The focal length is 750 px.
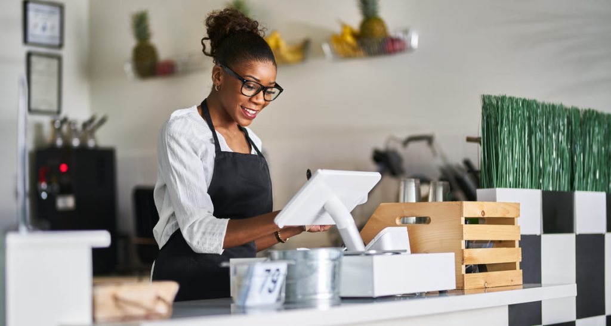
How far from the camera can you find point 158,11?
6066mm

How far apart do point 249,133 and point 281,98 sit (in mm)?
3018

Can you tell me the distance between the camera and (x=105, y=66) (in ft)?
21.0

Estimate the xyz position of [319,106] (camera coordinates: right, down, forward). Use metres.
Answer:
(0.10, -0.39, 5.14)

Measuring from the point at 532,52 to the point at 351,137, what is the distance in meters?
1.29

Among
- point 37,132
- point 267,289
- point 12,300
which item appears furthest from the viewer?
point 37,132

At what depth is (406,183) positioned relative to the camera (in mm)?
2201

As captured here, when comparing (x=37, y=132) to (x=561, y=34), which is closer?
(x=561, y=34)

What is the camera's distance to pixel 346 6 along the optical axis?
5.04m

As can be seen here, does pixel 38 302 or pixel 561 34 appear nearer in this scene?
pixel 38 302

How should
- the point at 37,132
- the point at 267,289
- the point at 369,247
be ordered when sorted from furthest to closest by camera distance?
the point at 37,132 > the point at 369,247 > the point at 267,289

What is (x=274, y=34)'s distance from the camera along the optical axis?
5137 millimetres

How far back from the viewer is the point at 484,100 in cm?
223

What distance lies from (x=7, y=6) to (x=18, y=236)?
5.03m

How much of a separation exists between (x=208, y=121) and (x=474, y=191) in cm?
240

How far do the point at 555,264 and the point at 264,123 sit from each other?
3214 millimetres

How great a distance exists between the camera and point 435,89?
464 cm

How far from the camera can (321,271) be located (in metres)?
1.53

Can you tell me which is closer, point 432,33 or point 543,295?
point 543,295

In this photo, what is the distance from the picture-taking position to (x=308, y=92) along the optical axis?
5.20 metres

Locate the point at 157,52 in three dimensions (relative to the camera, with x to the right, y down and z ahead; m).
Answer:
(-1.20, -0.89, 6.05)

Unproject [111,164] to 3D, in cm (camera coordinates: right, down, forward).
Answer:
(-149, 1, 575)

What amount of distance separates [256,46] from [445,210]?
2.25 ft
